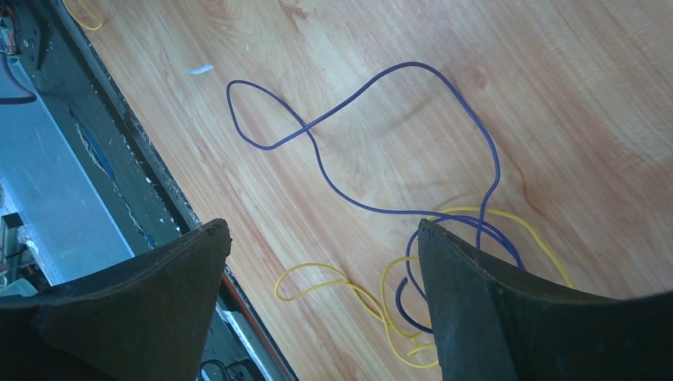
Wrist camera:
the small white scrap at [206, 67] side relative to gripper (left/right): left
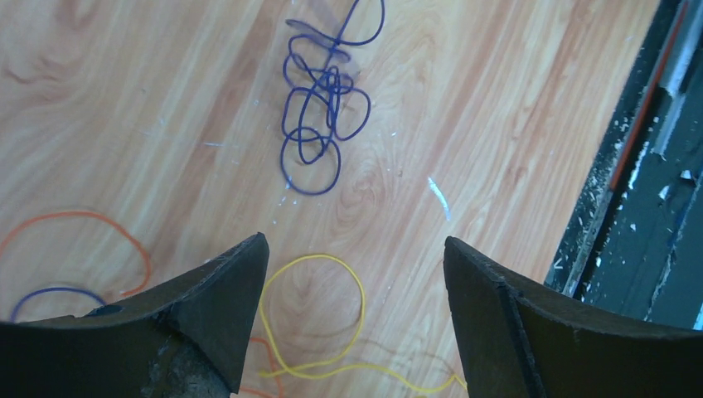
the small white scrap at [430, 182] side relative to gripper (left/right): right
